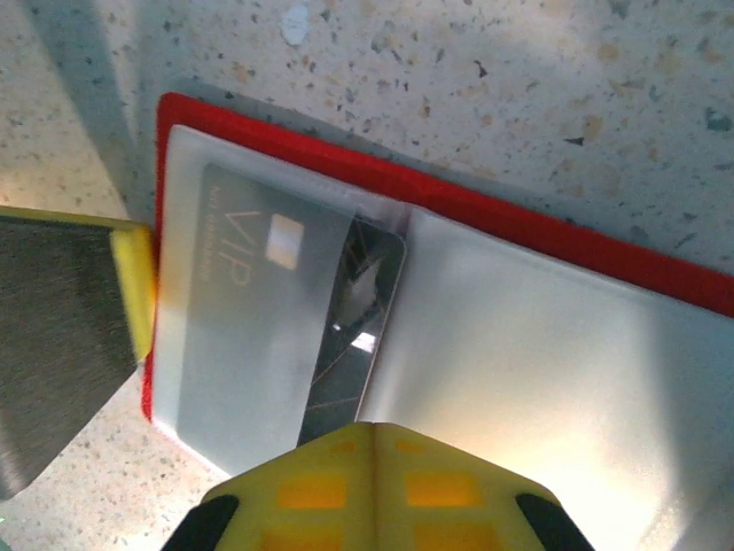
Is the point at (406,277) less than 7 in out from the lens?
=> yes
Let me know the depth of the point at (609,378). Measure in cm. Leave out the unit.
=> 7.9
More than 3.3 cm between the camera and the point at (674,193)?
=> yes
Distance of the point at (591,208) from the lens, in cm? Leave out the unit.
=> 7.9
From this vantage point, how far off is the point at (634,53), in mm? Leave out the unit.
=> 71
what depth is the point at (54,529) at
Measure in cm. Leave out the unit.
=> 22.0
